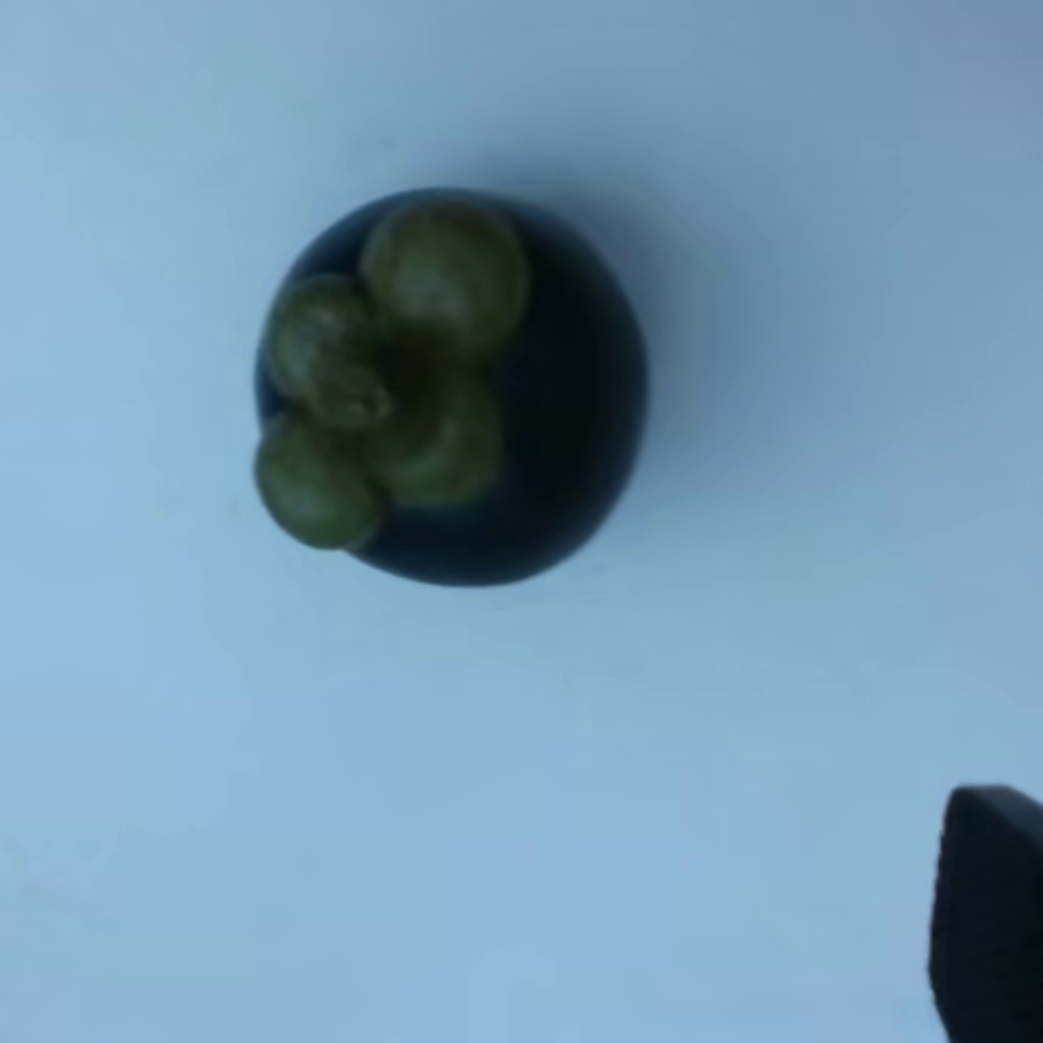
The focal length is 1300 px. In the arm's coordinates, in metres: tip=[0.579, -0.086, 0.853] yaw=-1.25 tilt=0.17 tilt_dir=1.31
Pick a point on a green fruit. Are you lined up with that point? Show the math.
Green fruit: at (320, 494)
Going straight down, the gripper lands at: (501, 585)
Error right in the image ≈ -0.024 m
Error up in the image ≈ 0.015 m
Image right, in the arm's axes = (cos(yaw), sin(yaw)) = (cos(-1.25), sin(-1.25)) = (0.315, -0.949)
Image up, in the arm's axes = (-sin(yaw), cos(yaw)) = (0.949, 0.315)
Move = error right · image right + error up · image up = -0.024 · (0.315, -0.949) + 0.015 · (0.949, 0.315) = (0.007, 0.028) m
Goal = tip + move = (0.579, -0.086) + (0.007, 0.028) = (0.586, -0.058) m
Length of the move = √(0.007² + 0.028²) = 0.029 m
Lined up (within 0.02 m)? 0.029 ≥ 0.02, so no
